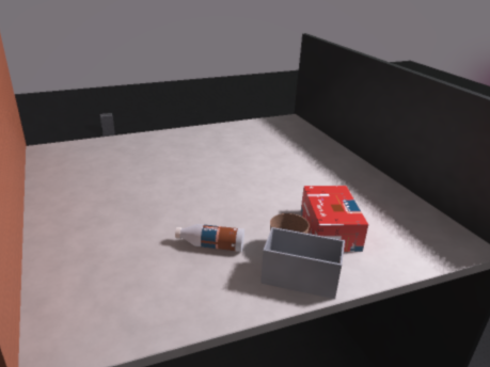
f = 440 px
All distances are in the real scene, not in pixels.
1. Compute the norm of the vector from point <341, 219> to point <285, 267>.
about 0.234 meters
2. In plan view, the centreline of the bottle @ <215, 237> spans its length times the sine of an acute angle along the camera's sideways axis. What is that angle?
about 84°
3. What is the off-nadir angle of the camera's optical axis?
about 62°
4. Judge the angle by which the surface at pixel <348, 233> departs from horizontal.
about 90°
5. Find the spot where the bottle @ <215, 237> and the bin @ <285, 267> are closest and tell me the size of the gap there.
about 0.072 meters
